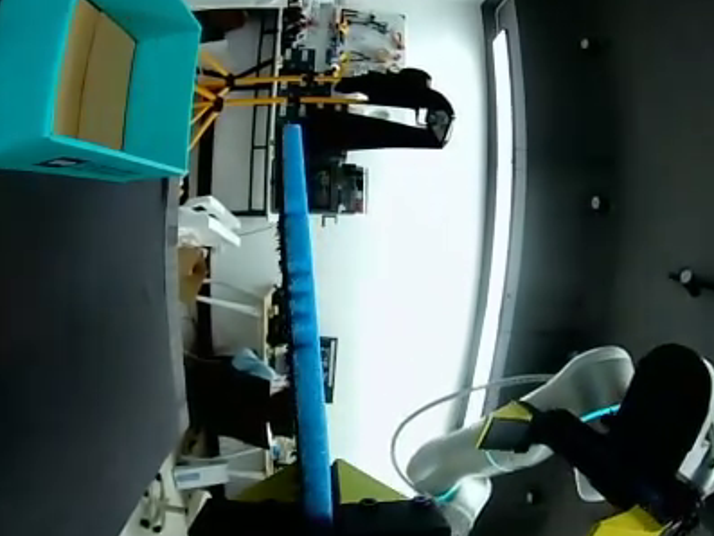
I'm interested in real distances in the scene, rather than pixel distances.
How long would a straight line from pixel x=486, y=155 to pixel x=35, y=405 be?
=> roughly 3.45 meters
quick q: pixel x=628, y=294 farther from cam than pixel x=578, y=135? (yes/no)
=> No
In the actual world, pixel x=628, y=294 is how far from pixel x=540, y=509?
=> Close to 2.21 meters.
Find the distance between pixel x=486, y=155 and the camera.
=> I'd estimate 3.16 meters.
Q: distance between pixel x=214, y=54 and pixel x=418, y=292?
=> Roughly 2.58 meters in a straight line.
